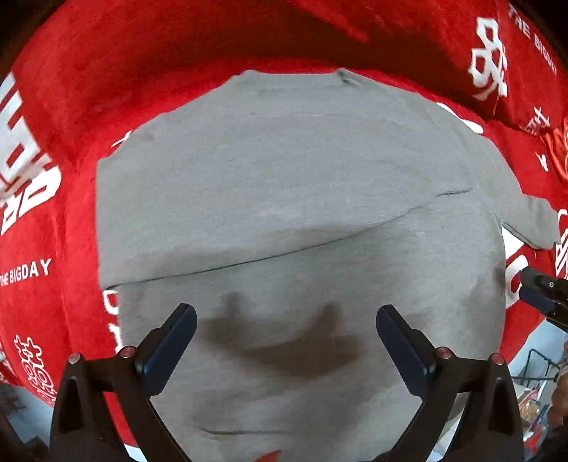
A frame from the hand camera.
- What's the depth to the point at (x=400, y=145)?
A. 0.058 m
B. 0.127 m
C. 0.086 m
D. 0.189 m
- D
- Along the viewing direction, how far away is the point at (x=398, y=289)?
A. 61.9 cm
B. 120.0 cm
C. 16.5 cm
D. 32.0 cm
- C
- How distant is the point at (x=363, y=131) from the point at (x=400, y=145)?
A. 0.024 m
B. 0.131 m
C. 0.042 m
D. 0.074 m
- C
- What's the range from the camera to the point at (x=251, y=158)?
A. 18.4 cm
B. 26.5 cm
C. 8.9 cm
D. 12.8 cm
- A
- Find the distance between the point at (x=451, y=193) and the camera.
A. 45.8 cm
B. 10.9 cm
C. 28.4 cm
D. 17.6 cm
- D
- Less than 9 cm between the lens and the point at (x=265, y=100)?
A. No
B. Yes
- A
